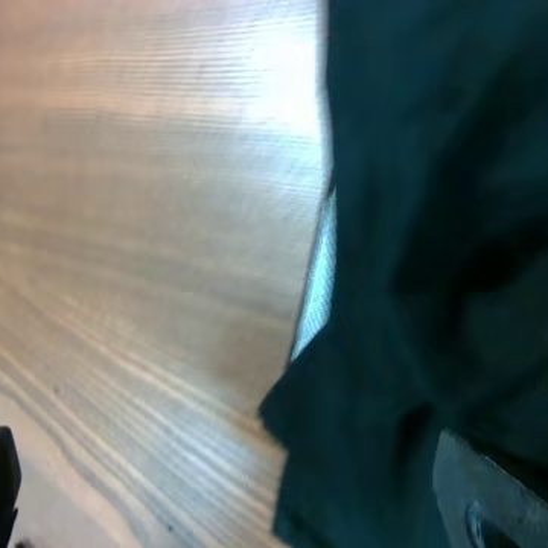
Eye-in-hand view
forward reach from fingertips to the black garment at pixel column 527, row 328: 67 mm.
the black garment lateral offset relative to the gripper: Right 94 mm.
